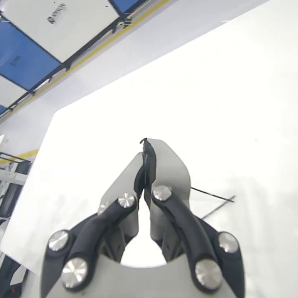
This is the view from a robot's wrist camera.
between the spot at (213,179) and the spot at (100,141) which is further from camera
The spot at (100,141).
What distance is the spot at (99,145) from the camera at?
49.1 cm.
When you look at this picture and think about how far things are from the camera, which would you say is nearer, the spot at (196,14) or the spot at (55,34)?
The spot at (196,14).
Which of these two is further from the camera: the spot at (183,75), the spot at (271,124)?
The spot at (183,75).
Measure the spot at (271,124) to the spot at (99,145), straight line.
39.3 cm.
